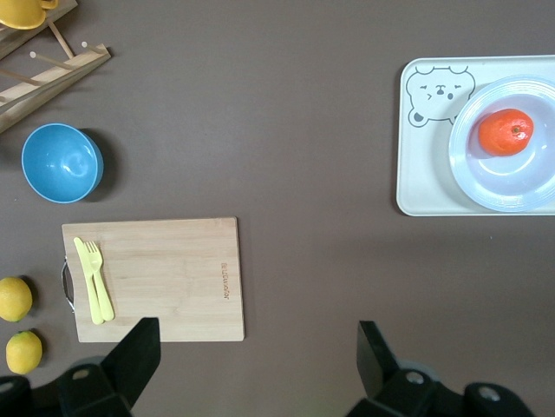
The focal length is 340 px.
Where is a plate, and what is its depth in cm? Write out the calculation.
Position in the image: (517, 182)
Endpoints: (501, 79), (501, 211)
Size in the image = 211 - 79 = 132 px
True size ≈ 22.3 cm
Depth = focal length * true size / size in the image = 340 * 22.3 / 132 = 57.4 cm
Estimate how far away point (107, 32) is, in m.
0.58
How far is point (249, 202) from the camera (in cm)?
61.5
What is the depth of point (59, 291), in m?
0.66
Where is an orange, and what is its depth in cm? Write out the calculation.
Position in the image: (506, 132)
Endpoints: (506, 109), (506, 155)
Size in the image = 155 - 109 = 46 px
True size ≈ 7.3 cm
Depth = focal length * true size / size in the image = 340 * 7.3 / 46 = 54.0 cm
